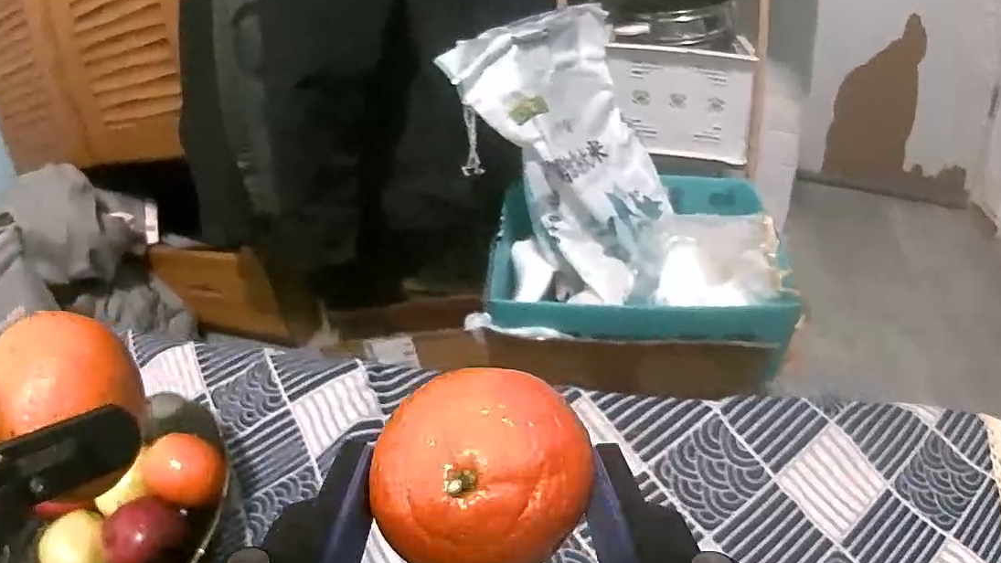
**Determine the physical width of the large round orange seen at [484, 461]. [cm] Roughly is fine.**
Looks like 4 centimeters.

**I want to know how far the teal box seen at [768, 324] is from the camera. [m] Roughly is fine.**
The depth is 0.56 meters.

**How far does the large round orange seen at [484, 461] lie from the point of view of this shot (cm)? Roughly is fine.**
Somewhere near 10 centimeters.

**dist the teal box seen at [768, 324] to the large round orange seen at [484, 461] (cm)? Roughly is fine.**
Just about 56 centimeters.

